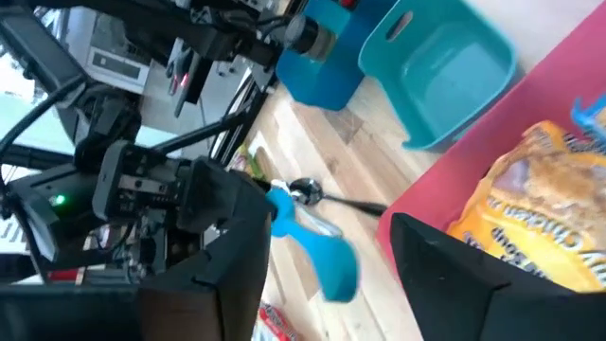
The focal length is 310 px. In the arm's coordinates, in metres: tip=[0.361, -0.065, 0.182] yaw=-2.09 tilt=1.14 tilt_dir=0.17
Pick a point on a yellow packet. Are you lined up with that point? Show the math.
Yellow packet: pixel (533, 219)
Going straight down, the gripper lands at: (542, 265)
Gap right in the picture ≈ 0.016 m (measured parallel to the ground, though from here the point appears left of the landing spot)
Gap up in the picture ≈ 0.023 m
Picture right, in the arm's axes = (cos(yaw), sin(yaw)) = (cos(-2.09), sin(-2.09)) = (-0.496, -0.868)
Picture up, in the arm's axes = (-sin(yaw), cos(yaw)) = (0.868, -0.496)
Move = gap right × picture right + gap up × picture up = 0.016 × (-0.496, -0.868) + 0.023 × (0.868, -0.496) = (0.012, -0.025) m
New position = tip + move = (0.361, -0.065) + (0.012, -0.025) = (0.373, -0.090) m
Length of the move = √(0.012² + (-0.025)²) = 0.028 m
Lined up (within 0.02 m)? 0.028 ≥ 0.02, so no
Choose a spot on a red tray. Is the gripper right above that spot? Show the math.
Red tray: pixel (566, 77)
Going straight down, the gripper lands at: (542, 265)
Gap right in the picture ≈ 0.056 m
Gap up in the picture ≈ 0.101 m
Picture right, in the arm's axes = (cos(yaw), sin(yaw)) = (cos(-2.09), sin(-2.09)) = (-0.496, -0.868)
Picture up, in the arm's axes = (-sin(yaw), cos(yaw)) = (0.868, -0.496)
Move = gap right × picture right + gap up × picture up = 0.056 × (-0.496, -0.868) + 0.101 × (0.868, -0.496) = (0.060, -0.099) m
New position = tip + move = (0.361, -0.065) + (0.060, -0.099) = (0.421, -0.164) m
Length of the move = √(0.060² + (-0.099)²) = 0.116 m
Lined up (within 0.02 m)? 0.116 ≥ 0.02, so no
